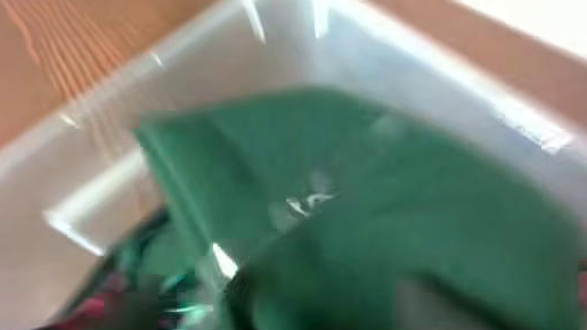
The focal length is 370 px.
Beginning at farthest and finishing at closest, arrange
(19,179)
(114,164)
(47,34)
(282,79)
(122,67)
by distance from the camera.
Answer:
(47,34) > (122,67) > (282,79) > (114,164) > (19,179)

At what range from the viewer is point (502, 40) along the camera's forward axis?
32.1 cm

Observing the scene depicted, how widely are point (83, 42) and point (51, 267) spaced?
31.5 cm

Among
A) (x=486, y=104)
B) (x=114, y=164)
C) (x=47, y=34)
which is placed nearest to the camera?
(x=486, y=104)

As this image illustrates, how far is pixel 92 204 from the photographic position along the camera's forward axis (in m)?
0.196

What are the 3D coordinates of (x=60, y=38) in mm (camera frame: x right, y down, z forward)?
(-280, -153, 435)

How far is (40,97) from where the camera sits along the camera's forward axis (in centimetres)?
38.7

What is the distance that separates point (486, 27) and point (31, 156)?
354mm

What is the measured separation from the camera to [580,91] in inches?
11.18

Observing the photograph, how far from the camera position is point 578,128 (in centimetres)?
27.0

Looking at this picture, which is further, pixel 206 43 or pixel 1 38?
pixel 1 38

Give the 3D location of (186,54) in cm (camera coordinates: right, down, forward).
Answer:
(-5.5, -5.6, 18.7)

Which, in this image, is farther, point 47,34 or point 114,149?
point 47,34

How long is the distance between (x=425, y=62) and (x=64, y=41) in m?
0.437

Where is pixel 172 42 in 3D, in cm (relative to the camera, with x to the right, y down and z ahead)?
(-6.1, -6.2, 18.4)

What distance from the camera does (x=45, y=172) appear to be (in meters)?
0.174

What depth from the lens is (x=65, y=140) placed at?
173 millimetres

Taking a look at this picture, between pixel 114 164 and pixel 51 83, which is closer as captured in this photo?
pixel 114 164

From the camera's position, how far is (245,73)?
0.213 metres

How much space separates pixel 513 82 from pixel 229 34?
233mm

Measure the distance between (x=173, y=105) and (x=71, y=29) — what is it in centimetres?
34.6

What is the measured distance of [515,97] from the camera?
291 millimetres

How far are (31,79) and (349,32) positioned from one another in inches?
15.43
